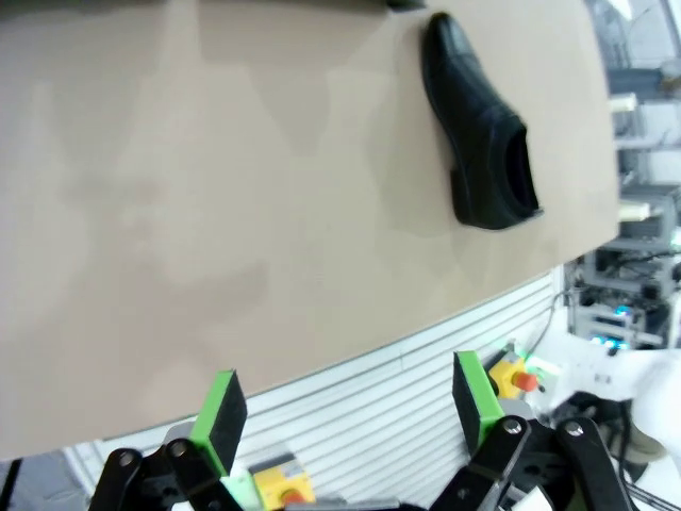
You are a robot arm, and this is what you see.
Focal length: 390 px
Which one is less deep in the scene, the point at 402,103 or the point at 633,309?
Should be the point at 402,103.
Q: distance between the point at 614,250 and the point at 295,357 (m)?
About 2.74 m.
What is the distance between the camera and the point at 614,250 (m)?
Looks like 2.25 m.
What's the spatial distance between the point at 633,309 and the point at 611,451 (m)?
1.02 m or so.
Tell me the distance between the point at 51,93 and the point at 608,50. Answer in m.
It's about 4.01 m.
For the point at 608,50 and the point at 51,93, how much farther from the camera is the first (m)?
The gap is 2.34 m.
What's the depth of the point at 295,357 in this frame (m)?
I'd estimate 0.37 m.
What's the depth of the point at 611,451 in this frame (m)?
About 1.94 m.
